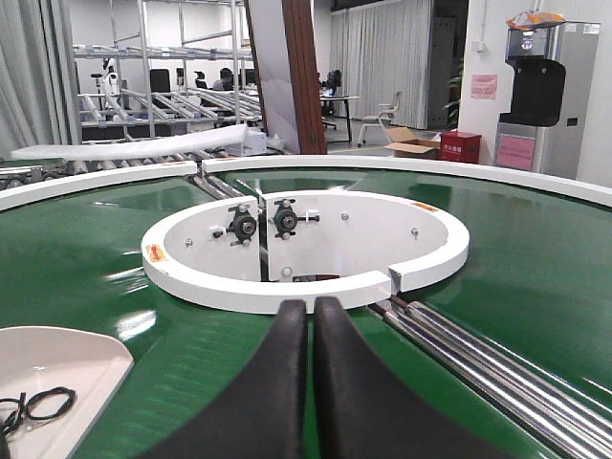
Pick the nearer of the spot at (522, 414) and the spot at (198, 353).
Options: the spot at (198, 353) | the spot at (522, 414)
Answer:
the spot at (522, 414)
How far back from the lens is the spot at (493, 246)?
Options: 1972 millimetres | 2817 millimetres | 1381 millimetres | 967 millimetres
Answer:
967 millimetres
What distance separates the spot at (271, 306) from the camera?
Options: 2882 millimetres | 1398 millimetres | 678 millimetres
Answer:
678 millimetres
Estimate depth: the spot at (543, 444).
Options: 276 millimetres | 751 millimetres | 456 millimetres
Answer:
456 millimetres
